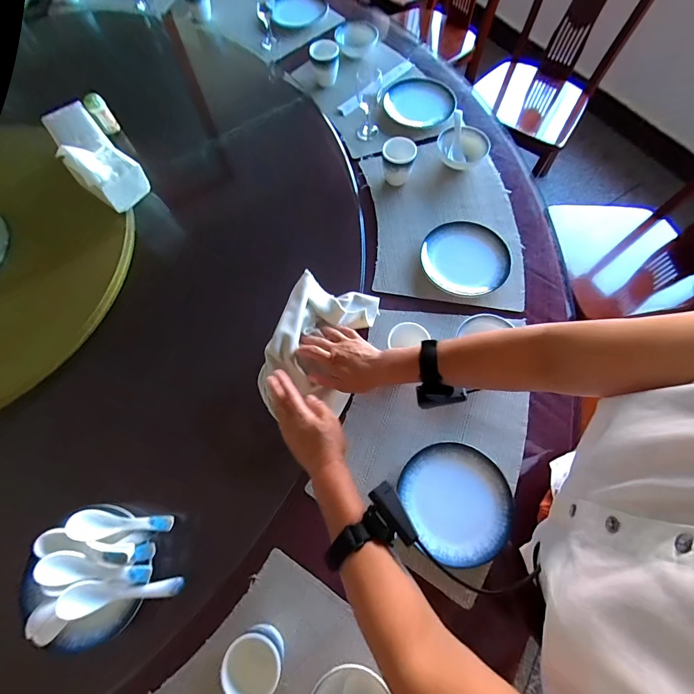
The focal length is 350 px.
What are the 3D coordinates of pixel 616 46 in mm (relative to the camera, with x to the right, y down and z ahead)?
(1189, -1325, 1557)

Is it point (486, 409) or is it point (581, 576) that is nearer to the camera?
point (581, 576)

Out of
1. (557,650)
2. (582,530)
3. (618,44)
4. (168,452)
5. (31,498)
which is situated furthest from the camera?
(618,44)

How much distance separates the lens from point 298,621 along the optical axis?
20.08 inches

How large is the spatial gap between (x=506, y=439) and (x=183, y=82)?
1.60m

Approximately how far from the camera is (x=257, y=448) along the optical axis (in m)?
0.88

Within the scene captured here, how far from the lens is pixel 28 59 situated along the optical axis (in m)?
1.25

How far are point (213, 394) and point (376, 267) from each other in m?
0.50

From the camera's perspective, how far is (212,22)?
103.0 cm

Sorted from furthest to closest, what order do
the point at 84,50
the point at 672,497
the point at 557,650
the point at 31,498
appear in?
1. the point at 84,50
2. the point at 31,498
3. the point at 557,650
4. the point at 672,497

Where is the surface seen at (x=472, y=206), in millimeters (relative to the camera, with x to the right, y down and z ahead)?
(274, -305, 768)

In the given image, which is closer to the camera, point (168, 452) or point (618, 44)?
point (168, 452)

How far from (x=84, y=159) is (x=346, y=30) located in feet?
2.46

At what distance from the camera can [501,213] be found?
0.77 m

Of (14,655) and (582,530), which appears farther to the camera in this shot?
(14,655)

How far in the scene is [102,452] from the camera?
2.481ft

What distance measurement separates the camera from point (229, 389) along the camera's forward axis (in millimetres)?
879

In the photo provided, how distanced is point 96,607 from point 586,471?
620 mm

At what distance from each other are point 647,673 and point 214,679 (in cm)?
55.0

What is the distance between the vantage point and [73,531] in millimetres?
509

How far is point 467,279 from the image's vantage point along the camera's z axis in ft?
2.27

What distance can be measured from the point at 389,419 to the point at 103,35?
5.253 ft

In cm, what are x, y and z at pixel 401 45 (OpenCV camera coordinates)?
(15.1, -83.8, 98.2)
